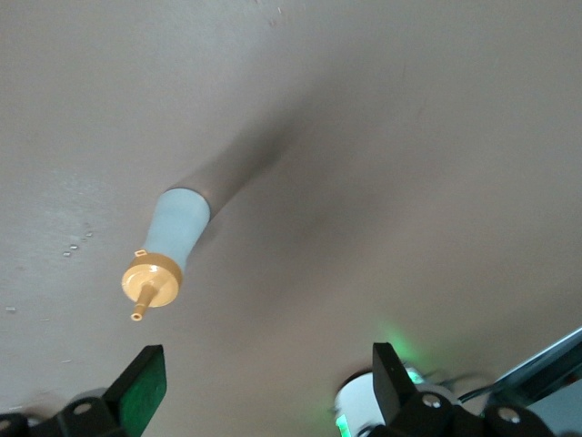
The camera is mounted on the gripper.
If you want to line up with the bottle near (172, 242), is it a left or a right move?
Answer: left
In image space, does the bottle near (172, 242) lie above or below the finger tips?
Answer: above
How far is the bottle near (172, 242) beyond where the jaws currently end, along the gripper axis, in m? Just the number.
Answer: 0.212
